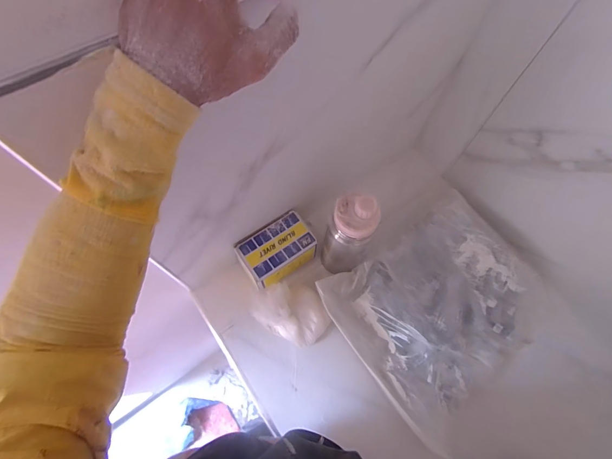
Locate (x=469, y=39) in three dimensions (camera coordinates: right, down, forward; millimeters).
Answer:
(277, -321, 550)

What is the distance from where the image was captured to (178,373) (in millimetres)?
1364

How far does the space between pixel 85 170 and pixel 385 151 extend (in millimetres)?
681

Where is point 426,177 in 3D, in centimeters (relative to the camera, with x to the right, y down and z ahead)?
(28.4, -12.2, 76.6)

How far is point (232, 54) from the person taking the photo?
0.663 ft

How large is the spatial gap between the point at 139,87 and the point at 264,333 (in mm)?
517

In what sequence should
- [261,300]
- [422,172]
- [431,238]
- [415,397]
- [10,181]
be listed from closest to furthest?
1. [10,181]
2. [415,397]
3. [261,300]
4. [431,238]
5. [422,172]

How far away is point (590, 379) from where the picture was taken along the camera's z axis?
0.602m

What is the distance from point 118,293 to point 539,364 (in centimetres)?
76.3

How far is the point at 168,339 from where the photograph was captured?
4.074 ft

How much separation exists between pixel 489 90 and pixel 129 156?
2.025 ft

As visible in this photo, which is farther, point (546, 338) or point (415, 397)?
point (546, 338)

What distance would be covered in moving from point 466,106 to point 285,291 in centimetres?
49.8

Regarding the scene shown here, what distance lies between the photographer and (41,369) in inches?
9.17

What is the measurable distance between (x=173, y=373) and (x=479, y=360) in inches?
47.79

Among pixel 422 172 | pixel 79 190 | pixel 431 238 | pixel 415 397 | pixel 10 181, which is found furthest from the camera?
pixel 422 172

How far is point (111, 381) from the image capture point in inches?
10.83

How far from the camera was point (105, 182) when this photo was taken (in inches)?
8.68

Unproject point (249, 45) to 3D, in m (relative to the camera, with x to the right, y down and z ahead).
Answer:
(-0.035, -0.115, 0.203)

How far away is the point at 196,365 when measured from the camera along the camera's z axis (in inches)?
55.82

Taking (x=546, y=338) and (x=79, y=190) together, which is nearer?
(x=79, y=190)

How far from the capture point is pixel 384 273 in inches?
24.23

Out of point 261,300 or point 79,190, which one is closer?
point 79,190
